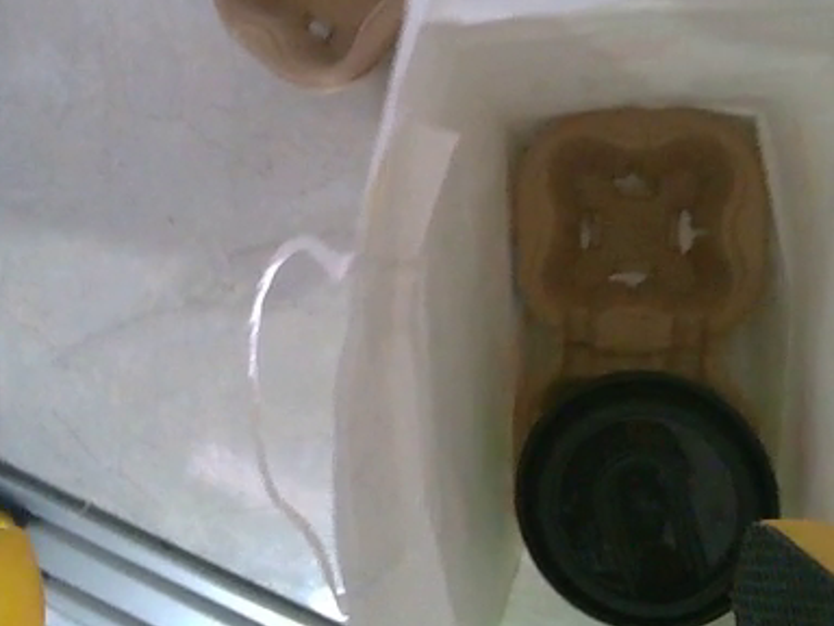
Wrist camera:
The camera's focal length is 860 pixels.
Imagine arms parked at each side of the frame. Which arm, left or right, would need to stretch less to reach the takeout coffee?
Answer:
Right.
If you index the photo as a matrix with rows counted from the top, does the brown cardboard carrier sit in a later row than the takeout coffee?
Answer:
No.
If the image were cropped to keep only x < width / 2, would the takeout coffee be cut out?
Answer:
Yes.
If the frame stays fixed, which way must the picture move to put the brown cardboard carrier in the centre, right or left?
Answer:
Left.
